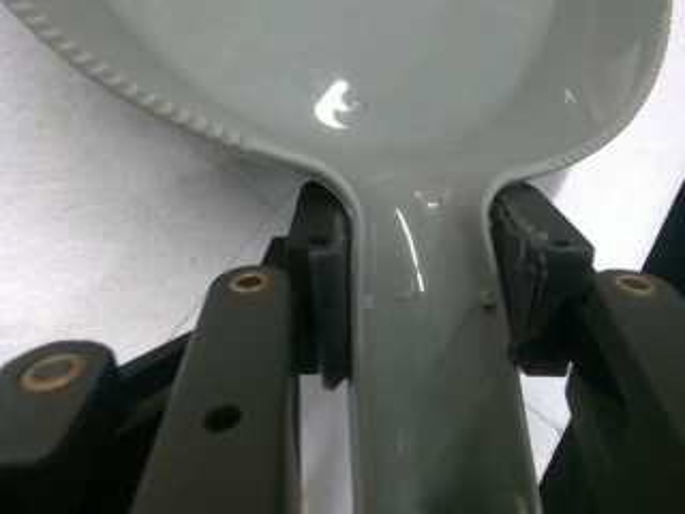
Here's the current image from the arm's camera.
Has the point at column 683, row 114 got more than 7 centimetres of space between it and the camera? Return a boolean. true
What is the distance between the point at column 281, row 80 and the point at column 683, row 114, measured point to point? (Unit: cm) 15.2
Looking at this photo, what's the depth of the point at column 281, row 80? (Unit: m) 0.119
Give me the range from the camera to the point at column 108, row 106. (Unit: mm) 119
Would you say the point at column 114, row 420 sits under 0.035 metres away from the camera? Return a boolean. false
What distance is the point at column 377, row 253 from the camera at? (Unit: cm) 9.1
